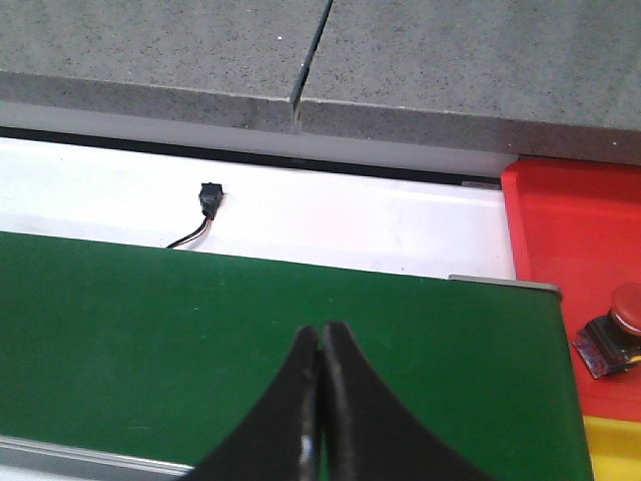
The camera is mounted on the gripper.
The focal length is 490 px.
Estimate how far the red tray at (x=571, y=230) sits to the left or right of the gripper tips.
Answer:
Right 24.0 centimetres
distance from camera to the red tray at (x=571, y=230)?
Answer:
Roughly 48.1 centimetres
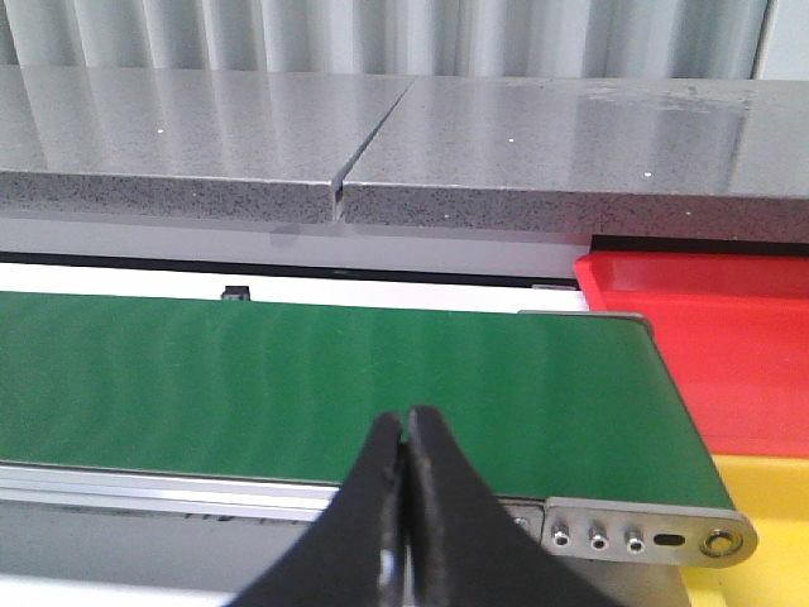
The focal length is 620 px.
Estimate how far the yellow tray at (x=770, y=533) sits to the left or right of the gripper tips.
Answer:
Right 18.5 centimetres
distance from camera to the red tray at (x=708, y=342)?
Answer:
Roughly 48.5 centimetres
